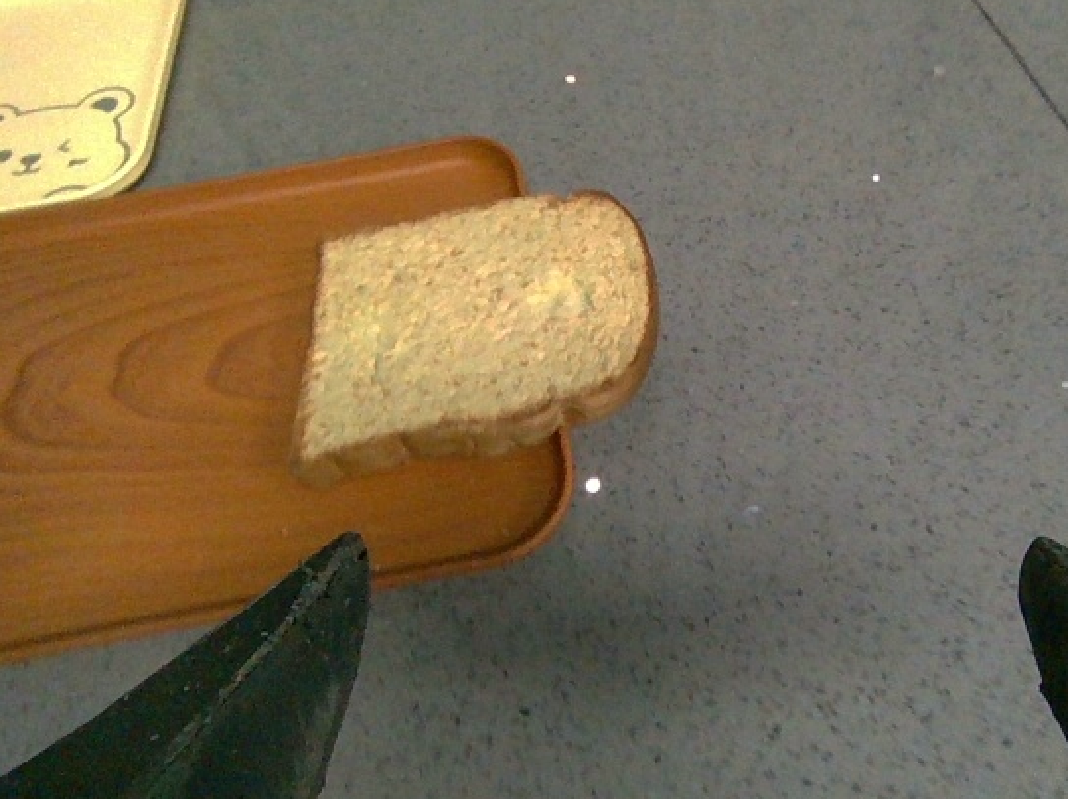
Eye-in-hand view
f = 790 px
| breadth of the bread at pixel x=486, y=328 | 13.9 centimetres |
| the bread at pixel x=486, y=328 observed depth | 30.4 centimetres |
